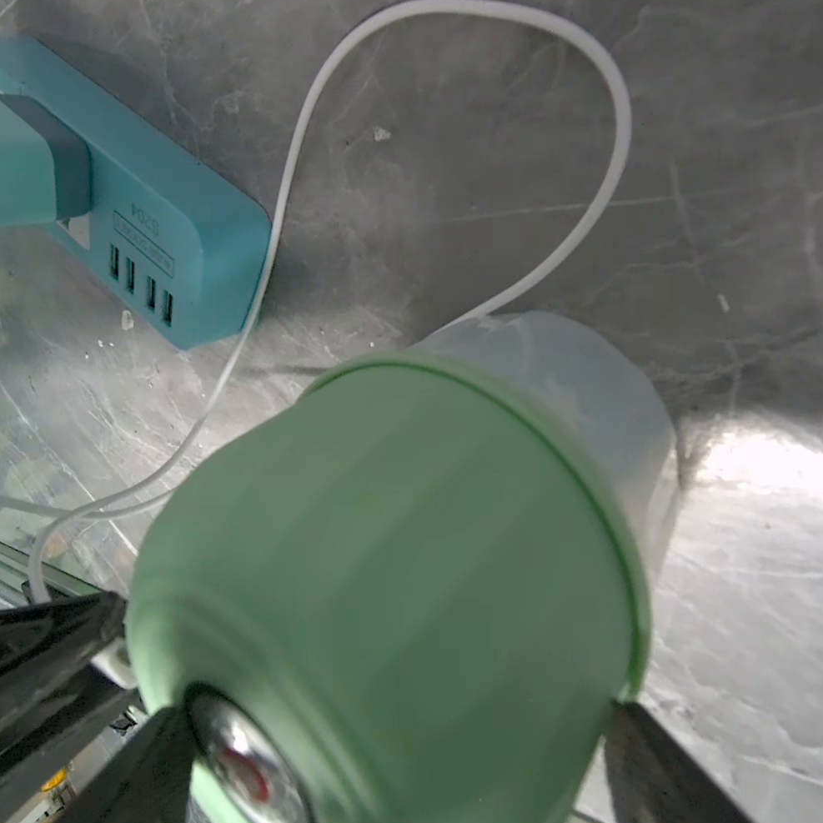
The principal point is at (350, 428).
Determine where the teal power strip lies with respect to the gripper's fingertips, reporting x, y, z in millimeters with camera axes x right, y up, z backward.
-71, 105, -86
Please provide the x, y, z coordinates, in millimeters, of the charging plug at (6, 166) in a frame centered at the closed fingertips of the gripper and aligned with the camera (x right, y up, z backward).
-122, 125, -83
